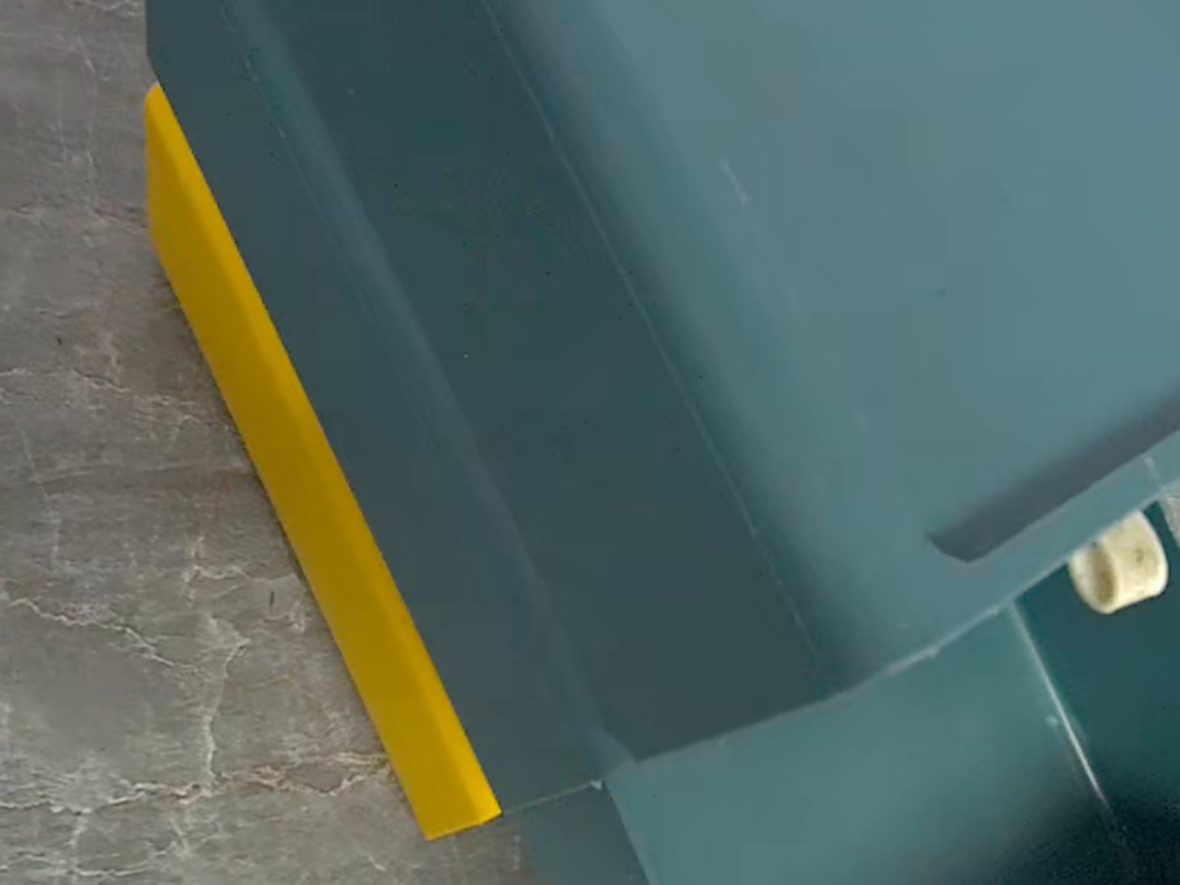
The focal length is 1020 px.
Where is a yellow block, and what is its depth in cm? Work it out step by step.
Pixel: (383, 650)
Endpoints: (146, 145), (465, 828)
Size in pixels = √((465 − 146)² + (828 − 145)²) = 754 px
True size ≈ 19.7 cm
Depth = focal length × true size / size in pixels = 1020 × 19.7 / 754 = 26.6 cm
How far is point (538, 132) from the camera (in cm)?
13.3
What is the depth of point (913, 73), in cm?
15.0
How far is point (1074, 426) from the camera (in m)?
0.140
